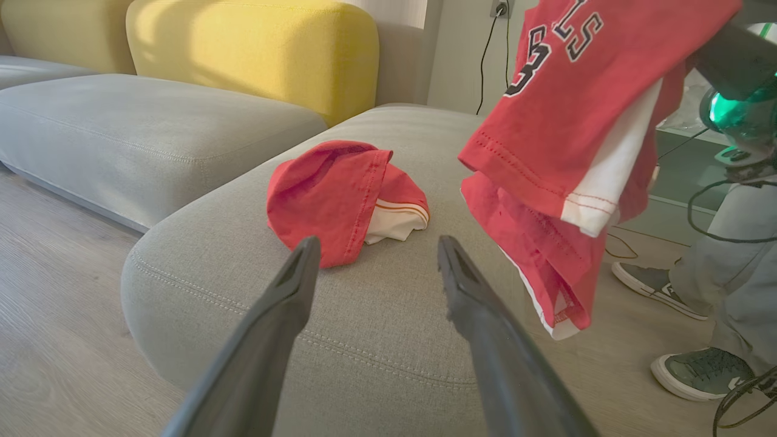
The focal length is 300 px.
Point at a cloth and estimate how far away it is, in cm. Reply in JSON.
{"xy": [343, 199], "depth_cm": 34.4}
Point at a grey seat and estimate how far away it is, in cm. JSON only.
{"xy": [381, 374], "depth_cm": 29.2}
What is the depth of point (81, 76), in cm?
120.4
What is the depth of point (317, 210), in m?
0.344
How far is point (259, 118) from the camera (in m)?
0.833
